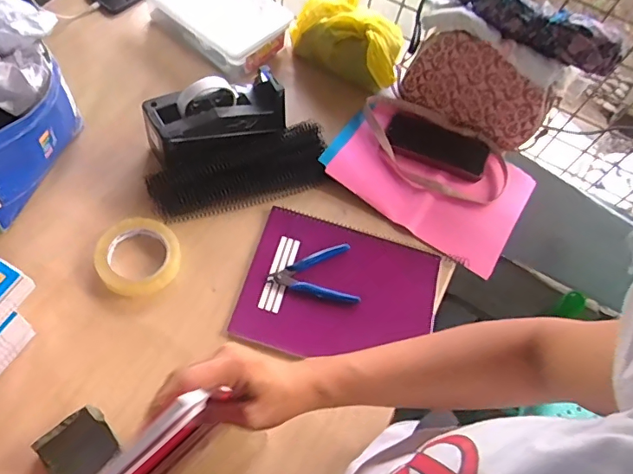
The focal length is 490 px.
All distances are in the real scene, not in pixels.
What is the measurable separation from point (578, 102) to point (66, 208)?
79.5 centimetres

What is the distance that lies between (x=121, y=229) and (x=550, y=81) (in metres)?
0.648

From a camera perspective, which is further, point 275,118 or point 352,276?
point 275,118

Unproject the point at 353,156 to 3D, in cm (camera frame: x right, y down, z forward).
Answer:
(5.7, -12.5, 76.4)

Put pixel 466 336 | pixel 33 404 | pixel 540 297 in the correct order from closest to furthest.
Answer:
pixel 466 336, pixel 33 404, pixel 540 297

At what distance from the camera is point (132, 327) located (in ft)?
1.922

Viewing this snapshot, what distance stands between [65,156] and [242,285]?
1.154 feet

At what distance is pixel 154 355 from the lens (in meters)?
0.573

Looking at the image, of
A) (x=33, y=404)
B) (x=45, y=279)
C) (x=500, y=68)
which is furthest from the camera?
(x=500, y=68)

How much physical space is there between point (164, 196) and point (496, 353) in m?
0.471

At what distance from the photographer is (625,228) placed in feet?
3.104

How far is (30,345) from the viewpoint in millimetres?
558

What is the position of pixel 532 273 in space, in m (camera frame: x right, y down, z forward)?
(0.498, 0.086, 1.175)

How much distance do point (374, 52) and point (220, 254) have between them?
0.416m

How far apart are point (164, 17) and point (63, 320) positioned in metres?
0.575

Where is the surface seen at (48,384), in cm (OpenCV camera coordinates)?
(-31.1, 17.1, 54.1)

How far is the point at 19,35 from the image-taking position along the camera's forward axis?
57.5 cm

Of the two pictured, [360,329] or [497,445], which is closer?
[497,445]

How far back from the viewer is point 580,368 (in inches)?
14.91

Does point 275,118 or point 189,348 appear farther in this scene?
point 275,118

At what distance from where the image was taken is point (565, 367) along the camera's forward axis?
0.385 metres

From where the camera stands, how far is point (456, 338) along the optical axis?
40.9 cm

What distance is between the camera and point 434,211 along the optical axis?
0.769 metres
